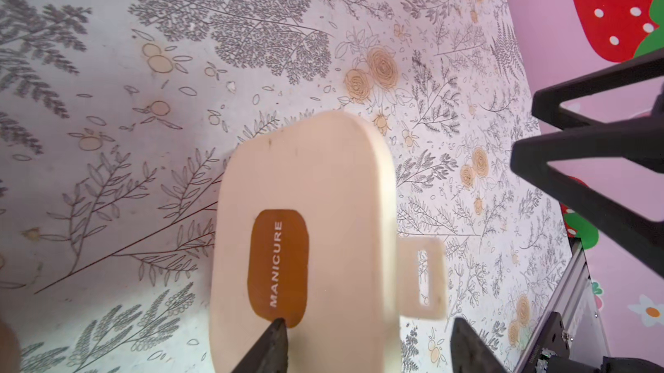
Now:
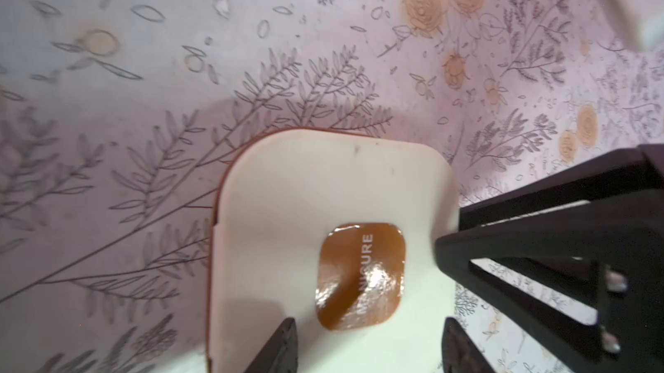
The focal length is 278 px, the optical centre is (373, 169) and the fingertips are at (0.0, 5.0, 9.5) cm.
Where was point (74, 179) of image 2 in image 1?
[138, 189]
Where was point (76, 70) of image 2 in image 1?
[145, 123]
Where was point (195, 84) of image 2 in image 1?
[214, 132]
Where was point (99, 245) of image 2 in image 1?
[150, 232]
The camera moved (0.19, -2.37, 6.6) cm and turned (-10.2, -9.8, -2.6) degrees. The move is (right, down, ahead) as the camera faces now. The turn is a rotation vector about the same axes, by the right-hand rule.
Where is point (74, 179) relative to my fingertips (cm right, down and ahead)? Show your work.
Same point in image 1: (138, 189)
Lens distortion: small
Corrected for the turn = (138, 189) rotated by (10.2, 9.8, 2.6) degrees = (209, 131)
Disparity in x = 209 − 74 = 135 px
Pixels from centre = 209 − 373 = -164 px
Depth = (focal length × move right − pixels from centre × move ahead) / disparity = (278 × 0.19 − (-164) × 6.6) / 135 = (52.82 − (-1082.4)) / 135 = 1135.22 / 135 = 8.4 cm
Right of the camera = (x − centre x) × depth / focal length = (74 − 373) × 8.4 / 278 = -9.0 cm
Down from the camera = (y − centre y) × depth / focal length = (179 − 169) × 8.4 / 278 = 0.3 cm
From the fingertips = (right, down, depth) − fingertips = (-9.0, 0.3, 8.4) − (0.0, 5.0, 9.5) = (-9.0, -4.7, -1.1) cm
Between the fingers? no
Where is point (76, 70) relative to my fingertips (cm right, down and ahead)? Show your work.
Same point in image 1: (145, 123)
Lens distortion: small
Corrected for the turn = (145, 123) rotated by (10.2, 9.8, 2.6) degrees = (210, 70)
Disparity in x = 210 − 76 = 134 px
Pixels from centre = 210 − 373 = -163 px
Depth = (focal length × move right − pixels from centre × move ahead) / disparity = (278 × 0.19 − (-163) × 6.6) / 134 = (52.82 − (-1075.8)) / 134 = 1128.62 / 134 = 8.4 cm
Right of the camera = (x − centre x) × depth / focal length = (76 − 373) × 8.4 / 278 = -9.0 cm
Down from the camera = (y − centre y) × depth / focal length = (70 − 169) × 8.4 / 278 = -3.0 cm
From the fingertips = (right, down, depth) − fingertips = (-9.0, -3.0, 8.4) − (0.0, 5.0, 9.5) = (-9.0, -8.0, -1.1) cm
Between the fingers? no
